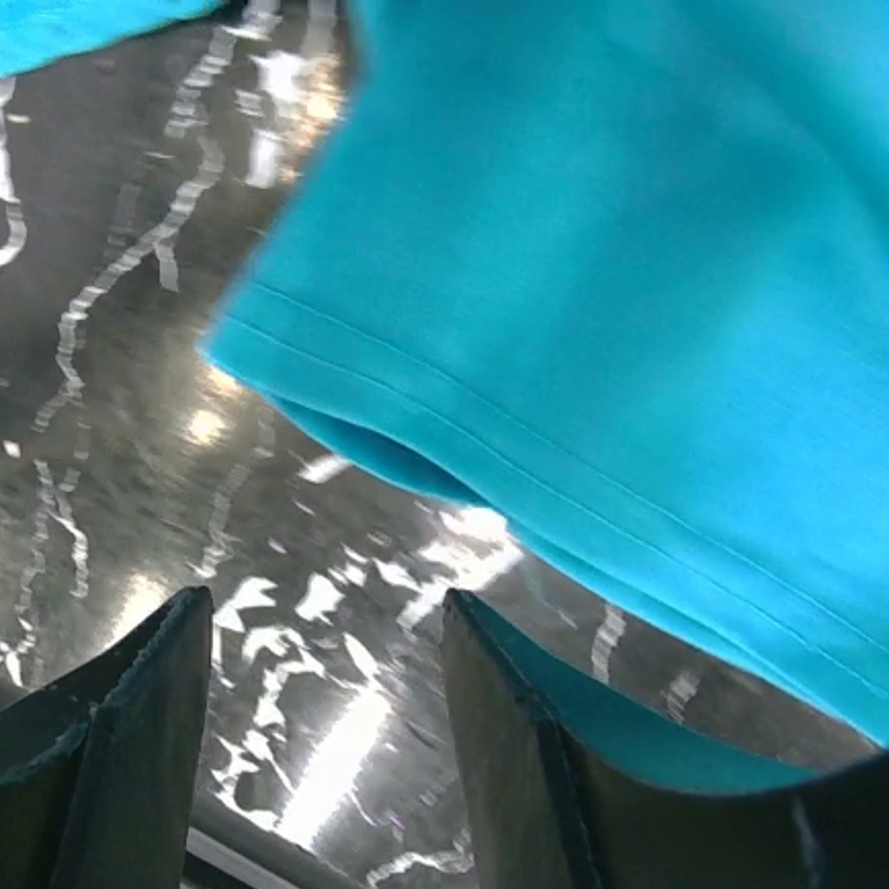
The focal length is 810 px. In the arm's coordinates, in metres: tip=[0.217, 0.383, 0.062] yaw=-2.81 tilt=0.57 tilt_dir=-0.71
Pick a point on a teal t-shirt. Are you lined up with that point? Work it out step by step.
Teal t-shirt: at (617, 271)
Spot straight below the gripper: (388, 505)
Gap right in the image ~ 0.046 m
Gap up in the image ~ 0.057 m
Image right, in the arm's axes = (cos(yaw), sin(yaw)) = (cos(-2.81), sin(-2.81)) = (-0.946, -0.326)
Image up, in the arm's axes = (-sin(yaw), cos(yaw)) = (0.326, -0.946)
Move = gap right * image right + gap up * image up = 0.046 * (-0.946, -0.326) + 0.057 * (0.326, -0.946) = (-0.025, -0.069) m
Target = tip + move = (0.217, 0.383) + (-0.025, -0.069) = (0.192, 0.314) m
Distance to move = sqrt((-0.025)**2 + (-0.069)**2) = 0.073 m
Lined up (within 0.02 m)? 0.073 >= 0.02, so no
